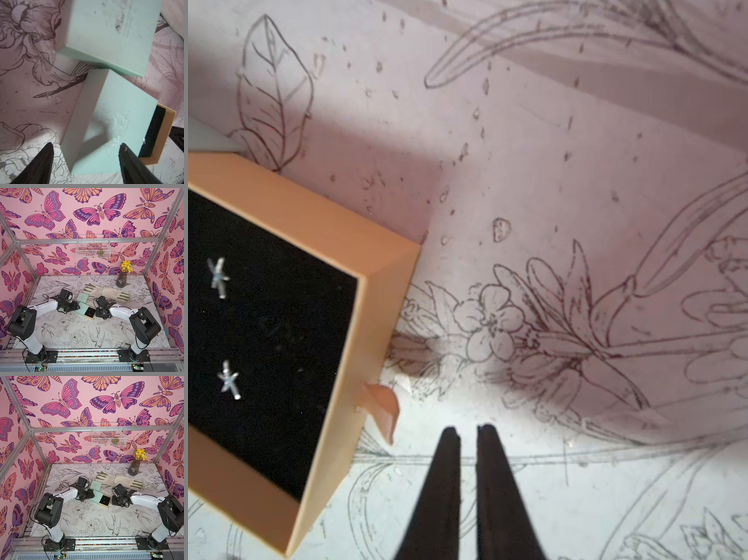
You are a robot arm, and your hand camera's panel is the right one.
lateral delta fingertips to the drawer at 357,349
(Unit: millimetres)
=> left by 28 mm
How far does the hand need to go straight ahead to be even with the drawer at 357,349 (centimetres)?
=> 0.8 cm
